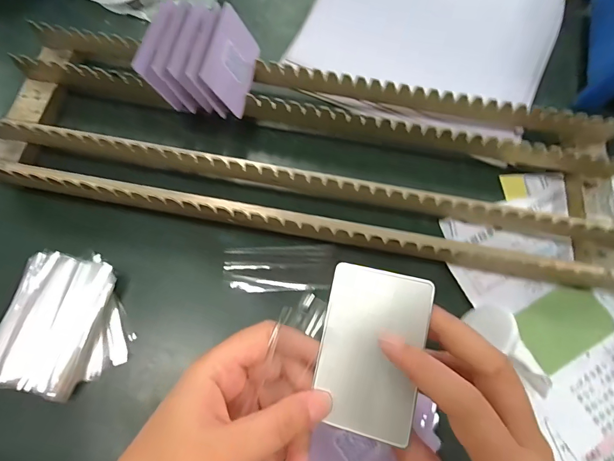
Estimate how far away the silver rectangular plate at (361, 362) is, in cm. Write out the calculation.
Edge pixels: (387, 270), (357, 434)
Actual size ~ 9.0 cm
Size in the image = sqrt((387 - 357)**2 + (434 - 270)**2) = 167 px
Focal length ~ 360 px
Distance = focal length * actual size / size in the image = 360 * 9.0 / 167 = 19.4 cm
